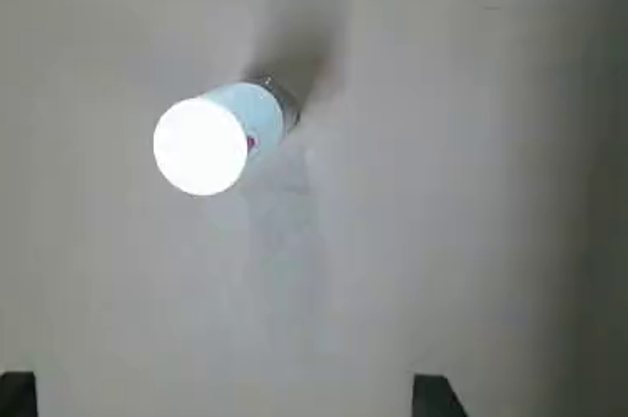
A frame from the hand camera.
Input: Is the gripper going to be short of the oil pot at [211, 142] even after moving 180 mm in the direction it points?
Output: Yes.
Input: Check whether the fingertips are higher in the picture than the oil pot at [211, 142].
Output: No.
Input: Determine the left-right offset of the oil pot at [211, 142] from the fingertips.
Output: Left by 2.8 cm.
